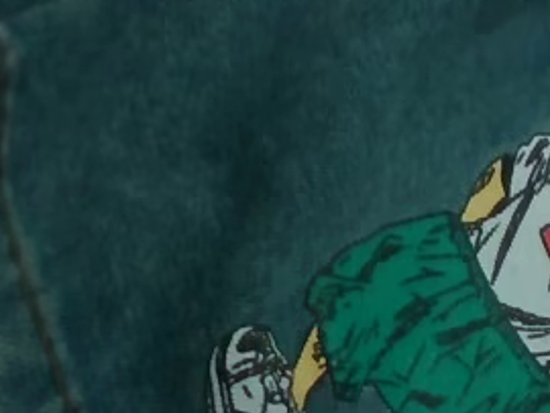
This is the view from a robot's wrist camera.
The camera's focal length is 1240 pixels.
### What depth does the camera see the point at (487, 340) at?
26 centimeters

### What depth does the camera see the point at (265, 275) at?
24 centimeters

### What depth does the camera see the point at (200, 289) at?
23 centimeters

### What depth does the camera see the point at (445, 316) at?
26 centimeters

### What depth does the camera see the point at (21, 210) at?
22 centimeters

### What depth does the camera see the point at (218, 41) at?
26 centimeters

